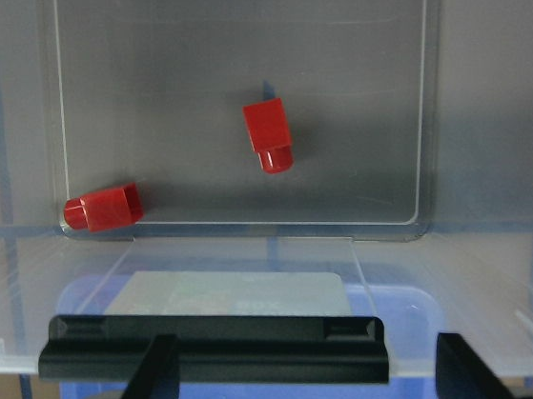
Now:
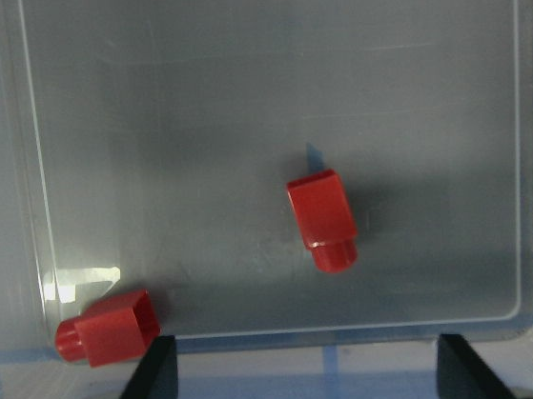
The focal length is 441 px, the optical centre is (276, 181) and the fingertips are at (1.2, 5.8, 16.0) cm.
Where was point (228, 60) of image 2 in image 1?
[209, 20]
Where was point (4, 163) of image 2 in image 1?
[32, 84]
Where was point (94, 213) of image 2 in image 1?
[98, 124]
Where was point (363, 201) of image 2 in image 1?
[305, 129]
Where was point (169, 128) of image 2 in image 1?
[159, 67]
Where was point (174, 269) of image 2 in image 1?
[156, 170]
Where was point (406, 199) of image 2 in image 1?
[336, 127]
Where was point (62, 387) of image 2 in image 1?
[66, 252]
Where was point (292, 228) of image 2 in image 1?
[247, 142]
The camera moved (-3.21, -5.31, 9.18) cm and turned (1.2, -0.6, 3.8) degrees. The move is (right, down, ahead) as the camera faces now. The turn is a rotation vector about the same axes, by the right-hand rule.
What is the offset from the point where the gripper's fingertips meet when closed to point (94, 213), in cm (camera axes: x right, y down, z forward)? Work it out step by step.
In image 1: (98, 124)
Lens distortion: small
With the camera's turn undone = (98, 124) rotated by (-1.2, 0.6, -3.8) degrees = (101, 145)
Parallax in y = 145 - 213 = -68 px
Pixels from centre = 145 - 181 = -36 px
Depth = (focal length · move down - pixels from centre · move ahead) / parallax = (441 · (-5.31) - (-36) · 9.18) / (-68) = (-2341.71 - (-330.48)) / (-68) = -2011.23 / (-68) = 29.6 cm
Right of the camera = (x - centre x) · depth / focal length = (94 - 276) · 29.6 / 441 = -12.2 cm
Down from the camera = (y - centre y) · depth / focal length = (213 - 181) · 29.6 / 441 = 2.1 cm
Offset = (right, down, depth) - fingertips = (-12.2, 2.1, 29.6) - (1.2, 5.8, 16.0) = (-13.4, -3.7, 13.6) cm
Between the fingers? no
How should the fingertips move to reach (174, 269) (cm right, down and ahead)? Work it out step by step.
In image 1: (156, 170)
Lens distortion: small
With the camera's turn undone = (156, 170) rotated by (-1.2, 0.6, -3.8) degrees = (161, 187)
Parallax in y = 187 - 269 = -82 px
Pixels from centre = 187 - 181 = 6 px
Depth = (focal length · move down - pixels from centre · move ahead) / parallax = (441 · (-5.31) - 6 · 9.18) / (-82) = (-2341.71 - 55.08) / (-82) = -2396.79 / (-82) = 29.2 cm
Right of the camera = (x - centre x) · depth / focal length = (174 - 276) · 29.2 / 441 = -6.8 cm
Down from the camera = (y - centre y) · depth / focal length = (269 - 181) · 29.2 / 441 = 5.8 cm
Offset = (right, down, depth) - fingertips = (-6.8, 5.8, 29.2) - (1.2, 5.8, 16.0) = (-8.0, 0.0, 13.2) cm
Between the fingers? no
